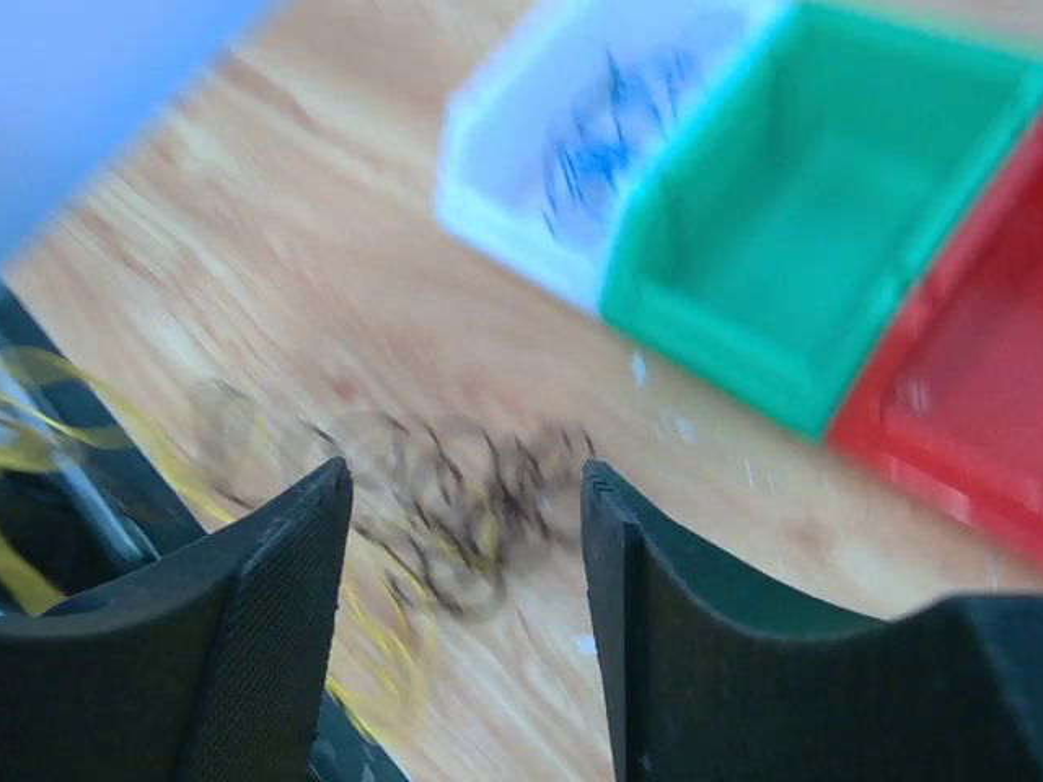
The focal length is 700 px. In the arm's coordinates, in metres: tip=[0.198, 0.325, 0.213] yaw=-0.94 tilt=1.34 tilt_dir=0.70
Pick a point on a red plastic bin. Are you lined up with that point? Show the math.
Red plastic bin: at (1017, 411)
Where the gripper would land if lowered vertically: (607, 619)
Offset right in the image ≈ 0.190 m
Offset up in the image ≈ 0.080 m
Image right, in the arm's axes = (cos(yaw), sin(yaw)) = (cos(-0.94), sin(-0.94)) = (0.590, -0.808)
Image up, in the arm's axes = (-sin(yaw), cos(yaw)) = (0.808, 0.590)
Move = offset right × image right + offset up × image up = 0.190 × (0.590, -0.808) + 0.080 × (0.808, 0.590) = (0.177, -0.106) m
Target = tip + move = (0.198, 0.325) + (0.177, -0.106) = (0.375, 0.219) m
Distance to move = √(0.177² + (-0.106)²) = 0.206 m
Lined up (within 0.02 m)? 0.206 ≥ 0.02, so no
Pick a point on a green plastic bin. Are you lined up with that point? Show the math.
Green plastic bin: at (797, 204)
Where the gripper would land if lowered vertically: (607, 619)
Offset right in the image ≈ 0.122 m
Offset up in the image ≈ 0.212 m
Image right, in the arm's axes = (cos(yaw), sin(yaw)) = (cos(-0.94), sin(-0.94)) = (0.590, -0.808)
Image up, in the arm's axes = (-sin(yaw), cos(yaw)) = (0.808, 0.590)
Move = offset right × image right + offset up × image up = 0.122 × (0.590, -0.808) + 0.212 × (0.808, 0.590) = (0.243, 0.027) m
Target = tip + move = (0.198, 0.325) + (0.243, 0.027) = (0.441, 0.352) m
Distance to move = √(0.243² + 0.027²) = 0.244 m
Lined up (within 0.02 m)? 0.244 ≥ 0.02, so no
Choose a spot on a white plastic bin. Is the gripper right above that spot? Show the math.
White plastic bin: at (576, 98)
Where the gripper would land if lowered vertically: (607, 619)
Offset right in the image ≈ 0.007 m (measured parallel to the ground, though from here the point appears left of the landing spot)
Offset up in the image ≈ 0.308 m
Image right, in the arm's axes = (cos(yaw), sin(yaw)) = (cos(-0.94), sin(-0.94)) = (0.590, -0.808)
Image up, in the arm's axes = (-sin(yaw), cos(yaw)) = (0.808, 0.590)
Move = offset right × image right + offset up × image up = 0.007 × (0.590, -0.808) + 0.308 × (0.808, 0.590) = (0.253, 0.176) m
Target = tip + move = (0.198, 0.325) + (0.253, 0.176) = (0.451, 0.501) m
Distance to move = √(0.253² + 0.176²) = 0.308 m
Lined up (within 0.02 m)? 0.308 ≥ 0.02, so no
